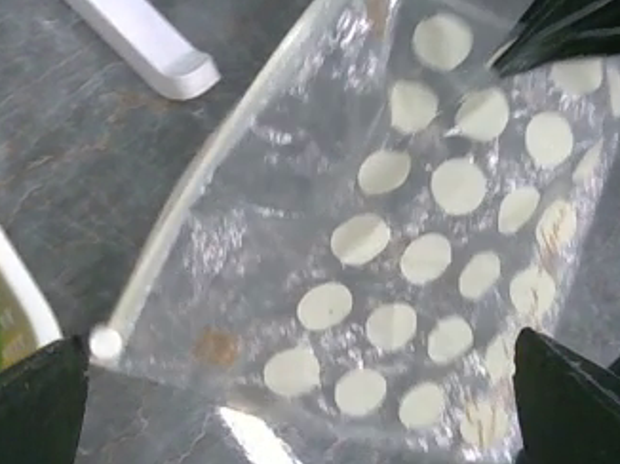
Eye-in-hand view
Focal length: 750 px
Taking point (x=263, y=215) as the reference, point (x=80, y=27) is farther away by 67 millimeters.
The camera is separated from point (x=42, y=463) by 122 millimeters.
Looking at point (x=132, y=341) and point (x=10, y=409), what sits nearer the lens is point (x=10, y=409).
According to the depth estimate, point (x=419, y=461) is 432 millimeters from the camera.
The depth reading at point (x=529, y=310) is 433 millimeters.
